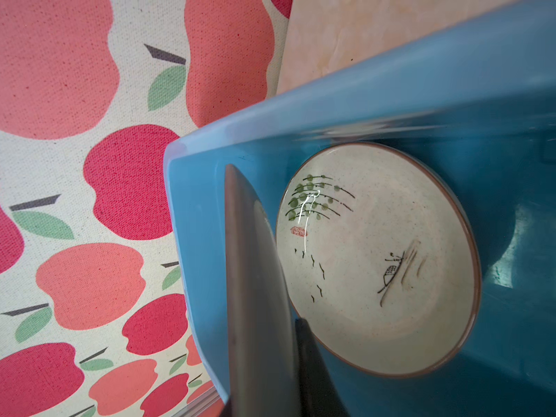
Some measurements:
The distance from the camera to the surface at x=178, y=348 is 63.1 cm.
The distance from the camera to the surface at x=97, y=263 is 37.7 cm.
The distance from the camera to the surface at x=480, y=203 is 18.8 cm.
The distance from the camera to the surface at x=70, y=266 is 35.6 cm.
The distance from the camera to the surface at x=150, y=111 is 30.4 cm.
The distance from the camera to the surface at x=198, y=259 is 27.6 cm.
